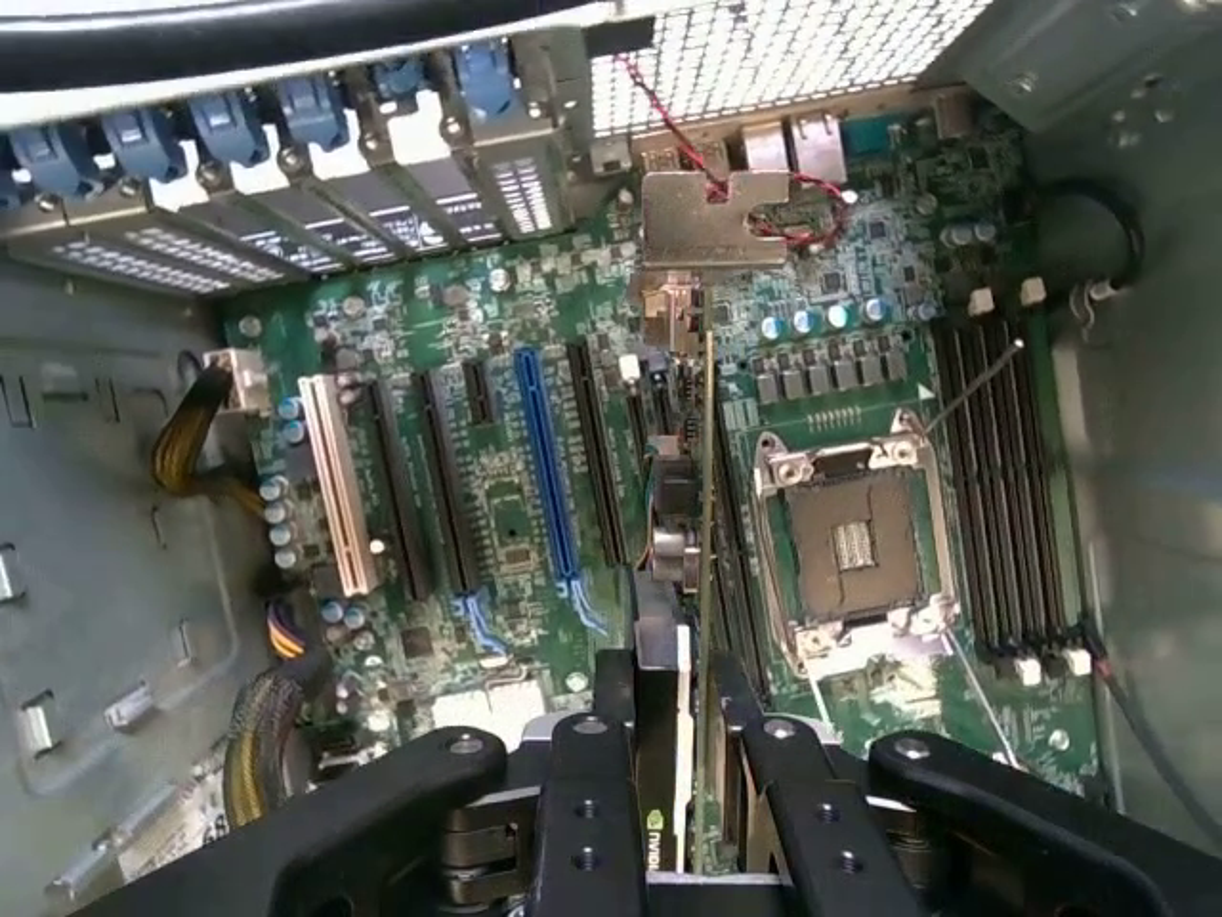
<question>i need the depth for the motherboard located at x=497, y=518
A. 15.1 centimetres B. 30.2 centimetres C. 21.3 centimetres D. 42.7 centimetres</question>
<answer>B.</answer>
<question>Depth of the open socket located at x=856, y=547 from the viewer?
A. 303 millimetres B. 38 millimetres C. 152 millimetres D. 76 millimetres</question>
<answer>A.</answer>
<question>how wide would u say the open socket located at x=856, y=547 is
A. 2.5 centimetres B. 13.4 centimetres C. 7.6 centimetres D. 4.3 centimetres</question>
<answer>C.</answer>
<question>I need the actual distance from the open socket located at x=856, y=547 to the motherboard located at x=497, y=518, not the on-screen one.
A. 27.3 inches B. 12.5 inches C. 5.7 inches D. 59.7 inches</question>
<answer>C.</answer>
